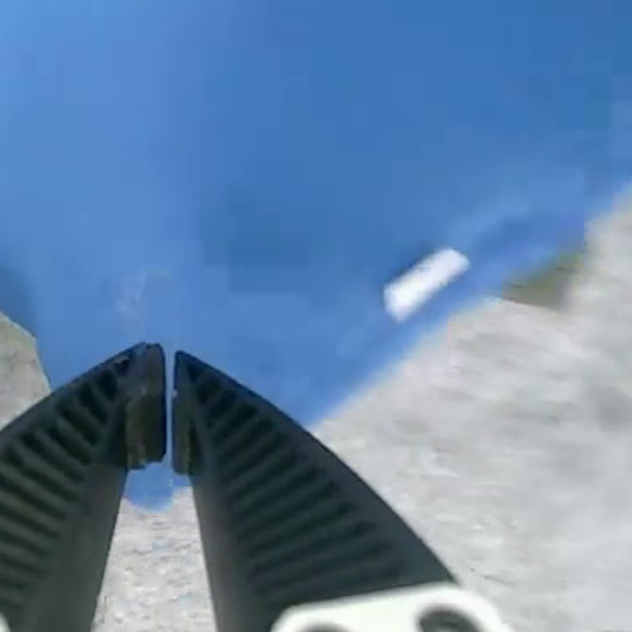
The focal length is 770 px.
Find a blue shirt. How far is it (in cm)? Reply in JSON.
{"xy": [252, 53], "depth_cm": 13.6}
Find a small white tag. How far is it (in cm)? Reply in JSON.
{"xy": [427, 278], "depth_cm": 14.1}
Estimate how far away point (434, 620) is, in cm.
7.4
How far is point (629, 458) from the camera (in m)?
0.256
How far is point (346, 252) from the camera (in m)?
0.145
